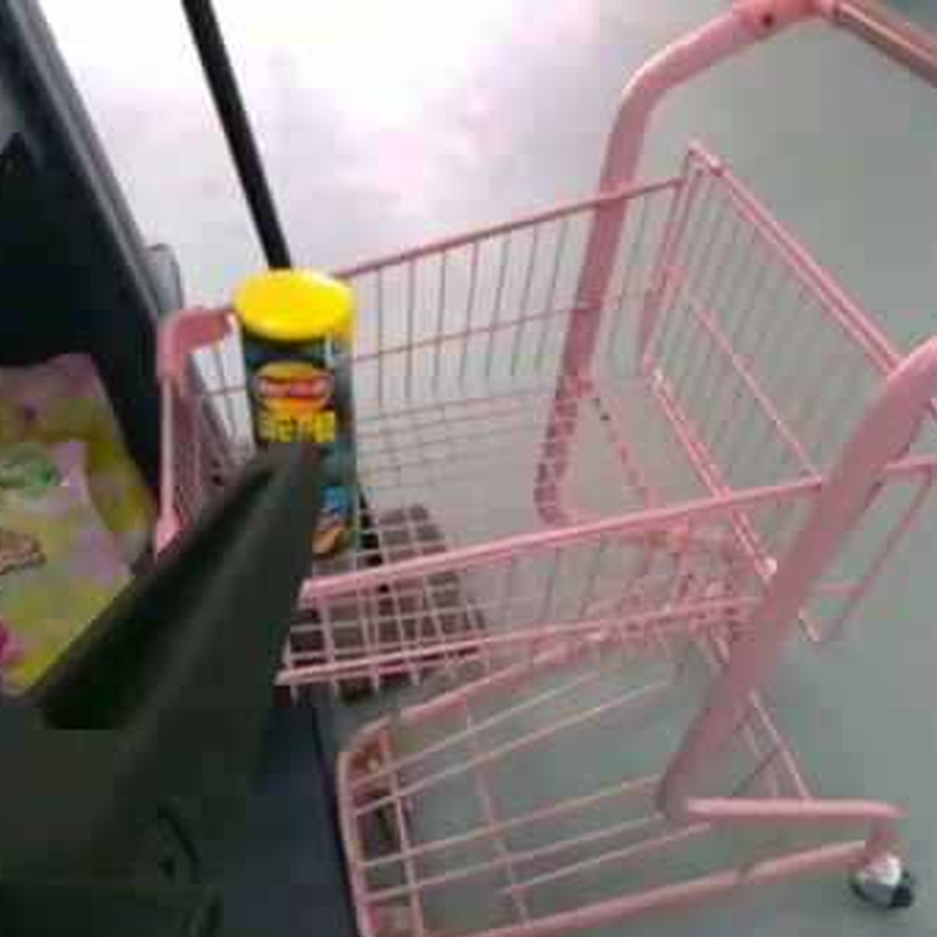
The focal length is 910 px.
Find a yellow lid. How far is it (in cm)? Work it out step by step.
Pixel: (288, 302)
Opposite edges: (233, 304), (352, 304)
Size in the image = 352 - 233 = 119 px
Physical size ≈ 6.8 cm
Distance = focal length * physical size / size in the image = 910 * 6.8 / 119 = 52.0 cm
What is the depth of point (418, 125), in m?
2.453
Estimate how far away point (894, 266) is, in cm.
205.3
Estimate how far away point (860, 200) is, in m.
2.230
